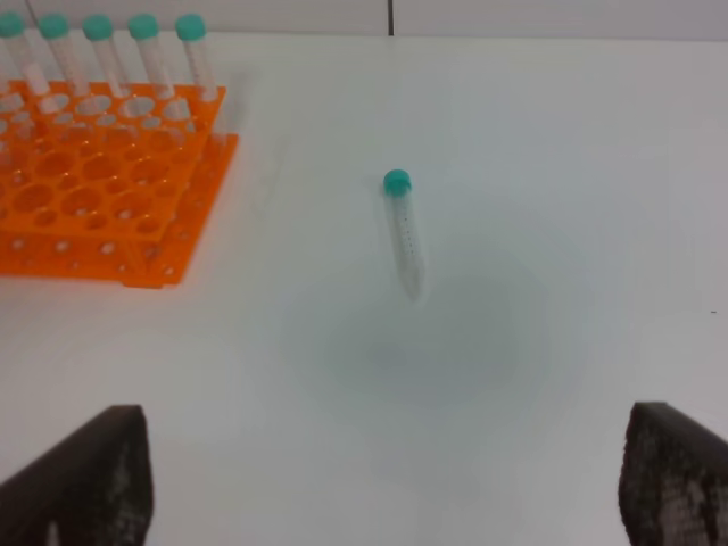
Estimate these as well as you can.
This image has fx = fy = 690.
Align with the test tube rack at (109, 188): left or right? Left.
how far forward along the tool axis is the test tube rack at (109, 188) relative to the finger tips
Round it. ~14 in.
